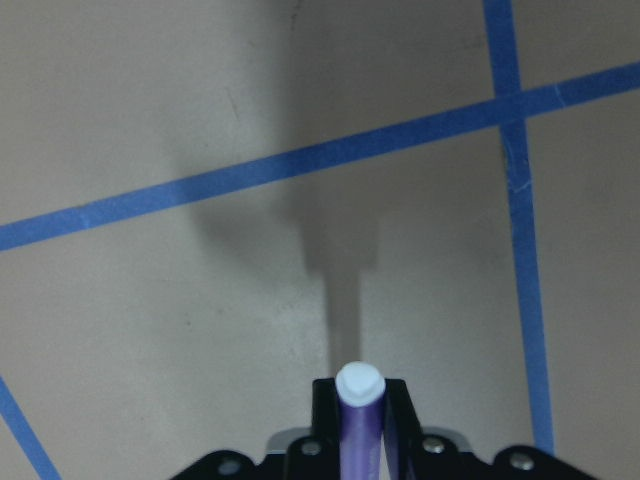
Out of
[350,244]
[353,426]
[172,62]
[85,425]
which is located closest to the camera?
[353,426]

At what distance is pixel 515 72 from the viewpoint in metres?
0.172

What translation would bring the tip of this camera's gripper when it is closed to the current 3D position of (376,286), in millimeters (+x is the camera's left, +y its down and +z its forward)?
(-11, -38, 39)

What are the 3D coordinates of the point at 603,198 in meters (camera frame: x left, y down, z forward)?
(-0.115, -0.018, 0.190)

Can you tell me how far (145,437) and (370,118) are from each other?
181 millimetres

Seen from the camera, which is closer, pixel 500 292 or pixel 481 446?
pixel 500 292

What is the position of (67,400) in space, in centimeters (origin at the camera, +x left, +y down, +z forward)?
(11.8, 7.3, 21.3)

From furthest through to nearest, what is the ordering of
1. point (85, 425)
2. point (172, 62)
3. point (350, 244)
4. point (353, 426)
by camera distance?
point (85, 425) > point (350, 244) > point (172, 62) > point (353, 426)

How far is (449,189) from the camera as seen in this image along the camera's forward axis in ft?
0.610

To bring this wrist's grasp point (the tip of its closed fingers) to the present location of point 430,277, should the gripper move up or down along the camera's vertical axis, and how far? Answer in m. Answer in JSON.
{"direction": "up", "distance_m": 0.042}

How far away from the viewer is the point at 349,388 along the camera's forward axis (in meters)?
0.140

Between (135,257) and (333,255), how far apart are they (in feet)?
0.267

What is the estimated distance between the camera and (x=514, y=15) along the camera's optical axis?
0.165 meters

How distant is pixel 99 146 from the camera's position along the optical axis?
17.5 cm

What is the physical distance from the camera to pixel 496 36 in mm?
167

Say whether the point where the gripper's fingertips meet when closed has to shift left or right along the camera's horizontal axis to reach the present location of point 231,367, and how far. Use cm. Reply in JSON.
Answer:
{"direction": "left", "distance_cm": 5.4}

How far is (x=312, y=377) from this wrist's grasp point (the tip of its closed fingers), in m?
0.057

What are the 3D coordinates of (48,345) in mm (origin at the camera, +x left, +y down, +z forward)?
(120, 46, 203)

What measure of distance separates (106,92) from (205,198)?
0.168 feet

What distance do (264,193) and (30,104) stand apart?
0.296 feet

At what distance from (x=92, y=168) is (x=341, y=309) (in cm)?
11.5

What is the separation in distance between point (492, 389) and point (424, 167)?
114 millimetres

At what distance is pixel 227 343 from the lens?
0.207 meters

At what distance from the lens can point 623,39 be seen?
6.66 inches

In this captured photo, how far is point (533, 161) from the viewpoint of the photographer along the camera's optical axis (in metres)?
0.184

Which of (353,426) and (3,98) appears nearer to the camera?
(353,426)

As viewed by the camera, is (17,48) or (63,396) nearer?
(17,48)
